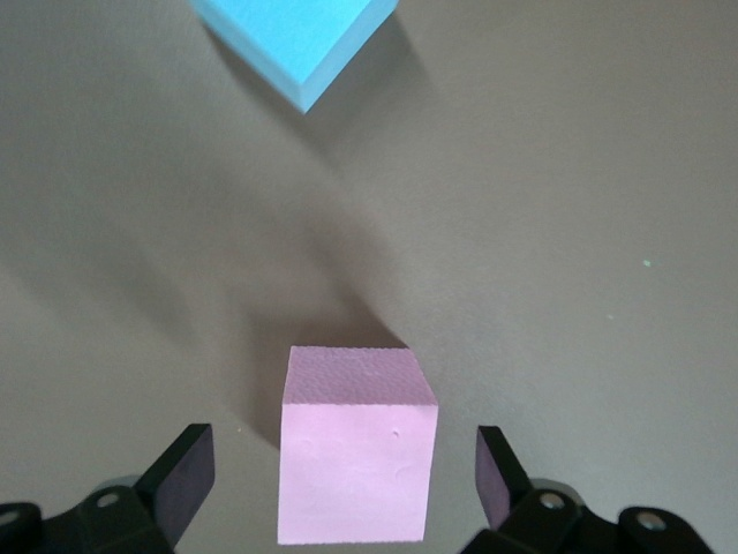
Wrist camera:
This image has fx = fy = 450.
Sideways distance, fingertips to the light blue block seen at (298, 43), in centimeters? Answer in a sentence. The side-to-side move that centers the gripper on the light blue block seen at (298, 43) is 1.2 centimeters to the left.
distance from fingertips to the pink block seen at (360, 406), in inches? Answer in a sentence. Distance from the claw tips to the pink block seen at (360, 406) is estimated at 0.7 inches.
